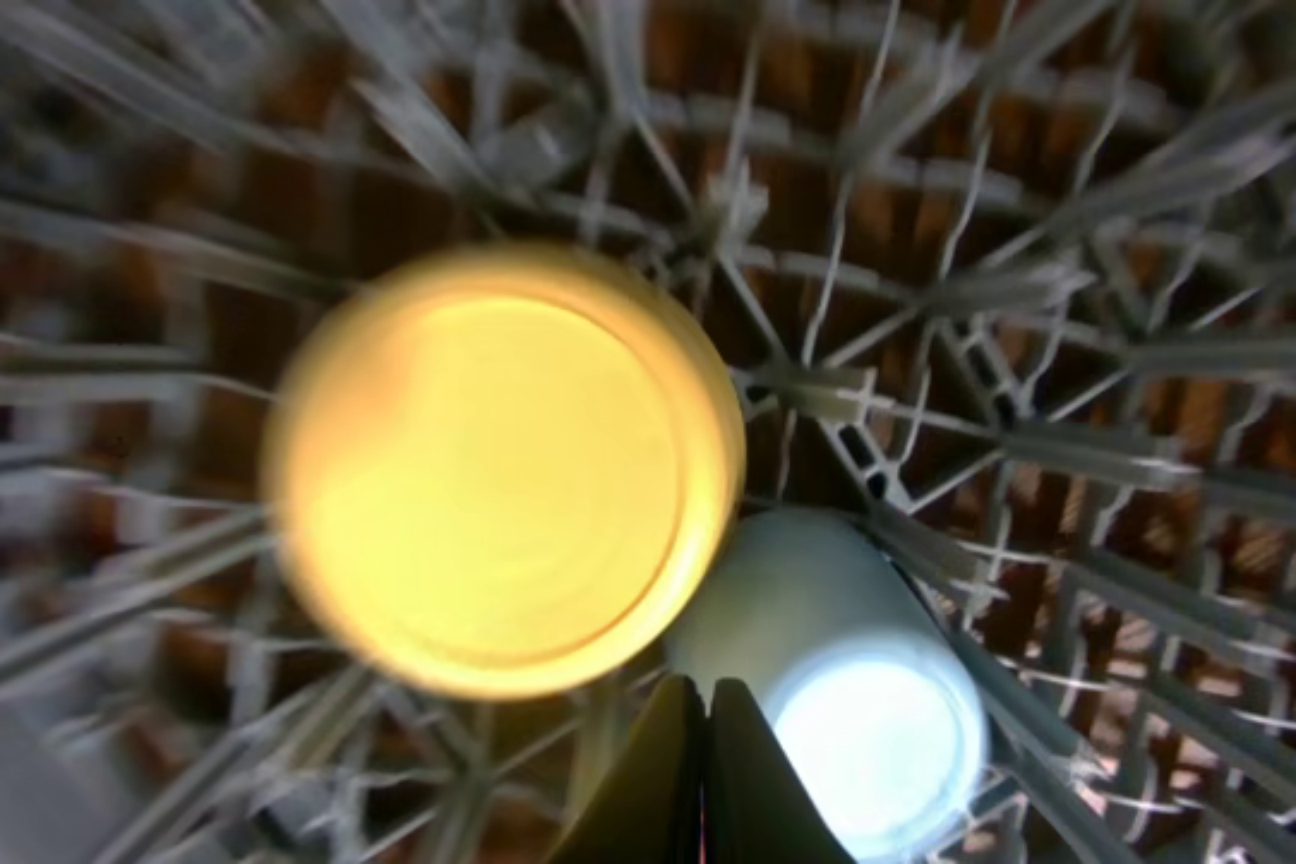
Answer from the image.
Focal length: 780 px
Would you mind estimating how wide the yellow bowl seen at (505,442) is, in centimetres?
10.1
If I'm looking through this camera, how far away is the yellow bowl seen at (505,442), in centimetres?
17.0
